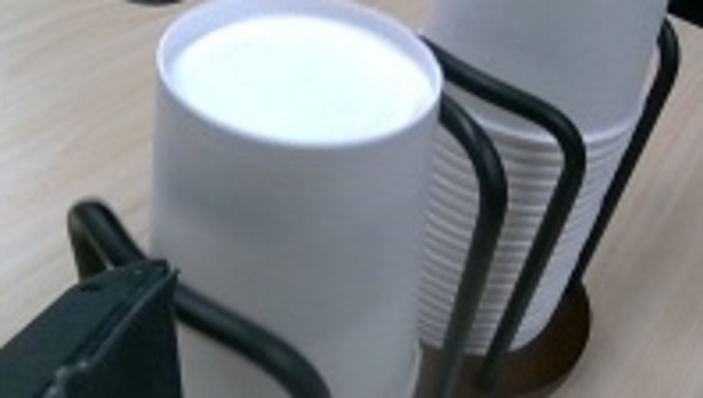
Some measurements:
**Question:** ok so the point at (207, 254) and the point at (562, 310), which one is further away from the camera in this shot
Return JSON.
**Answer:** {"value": "point at (562, 310)"}

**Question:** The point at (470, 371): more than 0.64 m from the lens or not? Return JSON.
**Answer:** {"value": false}

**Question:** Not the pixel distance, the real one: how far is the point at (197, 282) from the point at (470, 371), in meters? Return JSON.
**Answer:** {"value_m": 0.15}

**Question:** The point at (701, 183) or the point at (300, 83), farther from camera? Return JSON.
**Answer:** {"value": "point at (701, 183)"}

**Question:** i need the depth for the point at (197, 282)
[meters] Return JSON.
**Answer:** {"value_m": 0.15}

